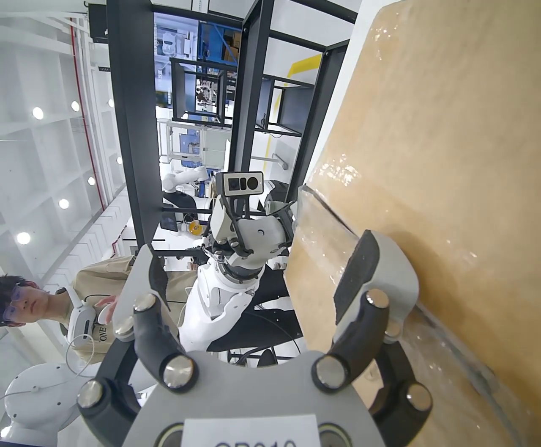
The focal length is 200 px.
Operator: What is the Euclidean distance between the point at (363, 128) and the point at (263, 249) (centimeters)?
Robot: 15.9 centimeters
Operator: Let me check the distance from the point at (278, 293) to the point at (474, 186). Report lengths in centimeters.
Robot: 92.0 centimeters
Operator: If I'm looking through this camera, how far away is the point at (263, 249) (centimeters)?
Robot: 23.9 centimeters
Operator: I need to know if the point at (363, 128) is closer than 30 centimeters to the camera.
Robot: yes
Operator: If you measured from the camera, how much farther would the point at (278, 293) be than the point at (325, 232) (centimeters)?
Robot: 76.8 centimeters
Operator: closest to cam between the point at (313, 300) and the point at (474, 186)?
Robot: the point at (474, 186)
